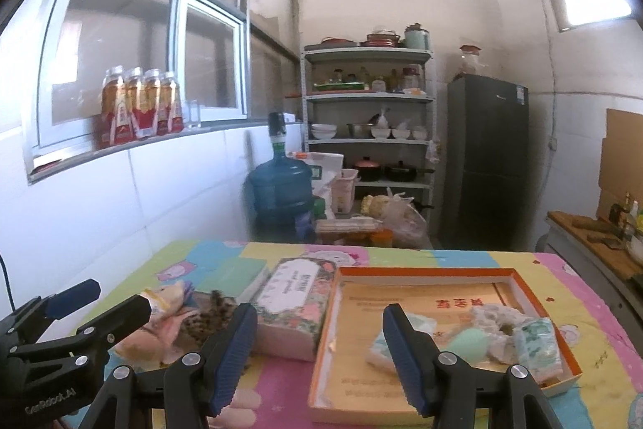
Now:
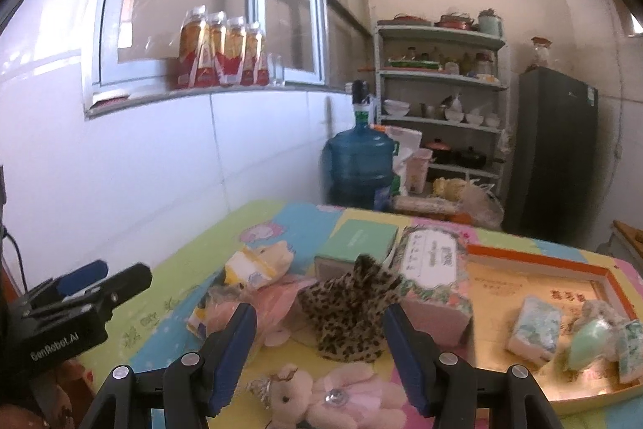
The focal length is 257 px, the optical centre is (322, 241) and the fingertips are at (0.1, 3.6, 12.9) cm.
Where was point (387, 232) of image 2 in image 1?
[255, 266]
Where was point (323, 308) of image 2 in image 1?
[201, 332]
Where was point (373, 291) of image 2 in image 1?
[225, 317]
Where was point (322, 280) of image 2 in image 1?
[199, 311]
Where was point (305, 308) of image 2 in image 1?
[190, 333]
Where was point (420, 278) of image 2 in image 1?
[270, 304]
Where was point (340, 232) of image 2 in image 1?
[221, 269]
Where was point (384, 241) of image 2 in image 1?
[249, 275]
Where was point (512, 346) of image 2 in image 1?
[370, 358]
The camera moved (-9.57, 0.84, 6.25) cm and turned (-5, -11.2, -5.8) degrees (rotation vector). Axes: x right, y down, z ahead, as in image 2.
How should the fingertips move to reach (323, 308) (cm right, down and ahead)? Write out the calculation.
Match in image 1: (201, 332)
Lens distortion: too large to triangulate
Depth ~ 23.0 cm
Right of the camera ~ 0.1 cm
Down from the camera ~ 6.2 cm
From the fingertips = (right, down, depth) - fingertips = (0.1, 6.2, 23.0) - (0.1, 3.6, 12.9) = (0.0, 2.6, 10.1) cm
Would closing now pinch that exact spot? no
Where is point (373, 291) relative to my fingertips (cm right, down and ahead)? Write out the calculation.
Match in image 1: (225, 317)
Lens distortion: too large to triangulate
Depth ~ 19.9 cm
Right of the camera ~ 4.1 cm
Down from the camera ~ 4.0 cm
From the fingertips = (right, down, depth) - fingertips = (4.1, 4.0, 19.9) - (0.1, 3.6, 12.9) = (4.0, 0.4, 7.0) cm
Would closing now pinch that exact spot? no
